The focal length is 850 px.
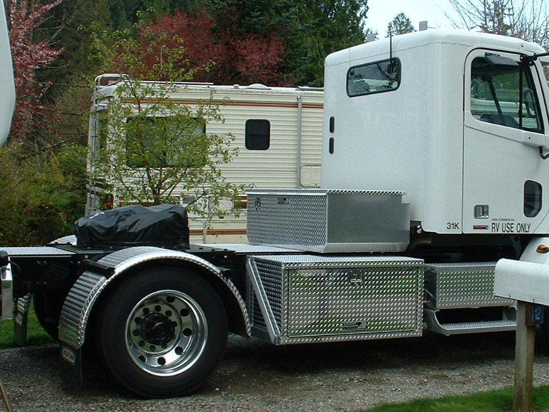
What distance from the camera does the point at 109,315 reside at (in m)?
6.13

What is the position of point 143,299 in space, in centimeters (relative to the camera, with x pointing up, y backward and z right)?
(-68, -622, -94)

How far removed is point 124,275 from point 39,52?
1282cm

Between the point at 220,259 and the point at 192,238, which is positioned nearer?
the point at 220,259

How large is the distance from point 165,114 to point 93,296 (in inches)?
215

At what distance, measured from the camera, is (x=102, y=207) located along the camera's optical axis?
12.6 metres

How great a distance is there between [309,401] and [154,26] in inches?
883

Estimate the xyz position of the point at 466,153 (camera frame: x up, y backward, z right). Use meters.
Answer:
(0.46, -7.38, 1.68)

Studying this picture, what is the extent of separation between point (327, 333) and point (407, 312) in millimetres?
782

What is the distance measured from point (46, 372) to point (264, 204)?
8.10 feet

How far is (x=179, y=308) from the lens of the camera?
21.1 ft

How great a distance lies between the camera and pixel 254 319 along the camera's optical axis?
699 centimetres

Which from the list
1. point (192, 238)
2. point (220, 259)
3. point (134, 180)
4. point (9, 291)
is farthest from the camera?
point (192, 238)

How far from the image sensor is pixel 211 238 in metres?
13.9

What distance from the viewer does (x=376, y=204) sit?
7280 mm

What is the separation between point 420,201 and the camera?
7426 millimetres

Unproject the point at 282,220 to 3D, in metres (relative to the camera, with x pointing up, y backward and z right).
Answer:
(-0.13, -7.78, 0.07)

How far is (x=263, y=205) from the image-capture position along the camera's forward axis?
8.19 meters

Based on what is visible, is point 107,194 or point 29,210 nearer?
point 107,194

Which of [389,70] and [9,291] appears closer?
[9,291]

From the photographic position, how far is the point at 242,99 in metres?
14.1

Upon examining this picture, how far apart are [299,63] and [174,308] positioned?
2264 centimetres

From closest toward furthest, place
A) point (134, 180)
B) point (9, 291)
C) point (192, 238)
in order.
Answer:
point (9, 291), point (134, 180), point (192, 238)
